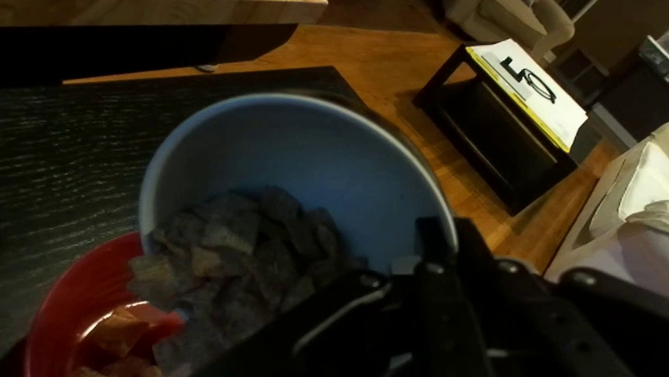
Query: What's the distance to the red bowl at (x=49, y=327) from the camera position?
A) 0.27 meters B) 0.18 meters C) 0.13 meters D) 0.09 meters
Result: B
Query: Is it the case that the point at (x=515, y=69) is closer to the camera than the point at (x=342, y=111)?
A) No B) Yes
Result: A
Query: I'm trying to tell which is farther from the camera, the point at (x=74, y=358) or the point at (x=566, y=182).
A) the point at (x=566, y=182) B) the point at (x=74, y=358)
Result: A
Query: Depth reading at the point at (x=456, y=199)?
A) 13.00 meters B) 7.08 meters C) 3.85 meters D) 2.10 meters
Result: D
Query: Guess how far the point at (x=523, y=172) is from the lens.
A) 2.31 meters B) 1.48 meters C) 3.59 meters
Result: A
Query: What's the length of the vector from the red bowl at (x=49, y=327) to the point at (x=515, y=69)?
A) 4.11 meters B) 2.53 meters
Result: B
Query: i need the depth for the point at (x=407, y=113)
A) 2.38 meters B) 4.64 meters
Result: A
